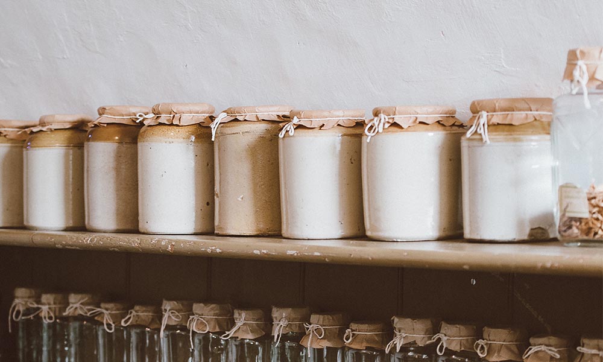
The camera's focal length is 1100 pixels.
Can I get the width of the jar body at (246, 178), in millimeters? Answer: 90 mm.
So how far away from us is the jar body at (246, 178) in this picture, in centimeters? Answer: 158.4 cm.
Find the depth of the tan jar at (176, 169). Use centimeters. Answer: 163.1 cm.
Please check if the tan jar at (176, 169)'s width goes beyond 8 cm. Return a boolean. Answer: True
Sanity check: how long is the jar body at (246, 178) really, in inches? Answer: 6.4 in.
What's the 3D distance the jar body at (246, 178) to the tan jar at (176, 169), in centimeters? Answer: 11.7 cm.
